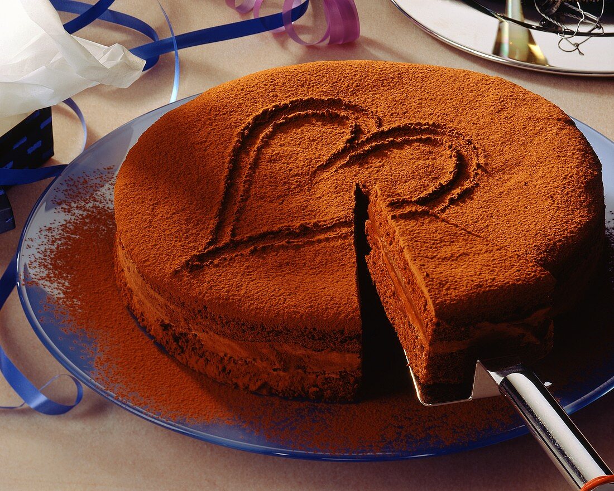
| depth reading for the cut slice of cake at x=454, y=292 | 48.7 centimetres |
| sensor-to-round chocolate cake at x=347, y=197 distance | 54.3 centimetres |
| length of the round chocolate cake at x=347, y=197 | 22.4 centimetres |
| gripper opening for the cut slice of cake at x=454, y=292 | 6.3 centimetres |
